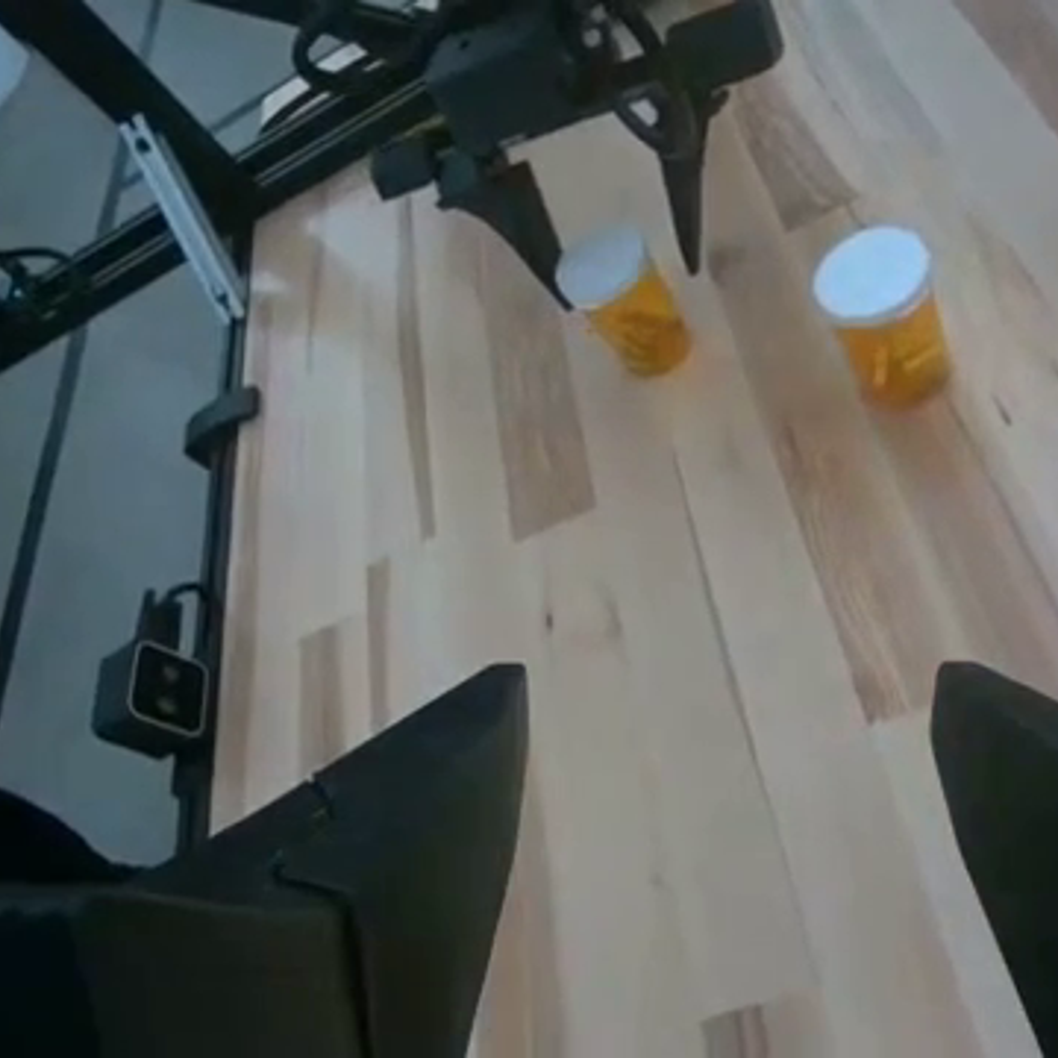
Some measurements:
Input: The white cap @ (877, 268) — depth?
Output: 14.4 in
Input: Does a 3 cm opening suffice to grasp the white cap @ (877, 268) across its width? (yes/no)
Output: no
